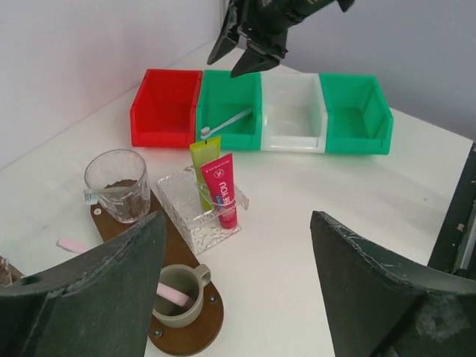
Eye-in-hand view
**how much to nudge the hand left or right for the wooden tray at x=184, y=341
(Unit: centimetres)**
6.9 to the left

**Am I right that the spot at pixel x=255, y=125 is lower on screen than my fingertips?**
no

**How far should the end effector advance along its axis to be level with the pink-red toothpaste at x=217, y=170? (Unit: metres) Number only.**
0.195

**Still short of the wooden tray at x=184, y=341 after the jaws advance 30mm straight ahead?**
no

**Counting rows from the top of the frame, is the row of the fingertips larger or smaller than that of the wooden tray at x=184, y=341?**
smaller

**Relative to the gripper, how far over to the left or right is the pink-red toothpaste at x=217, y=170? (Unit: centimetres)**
3.0 to the left

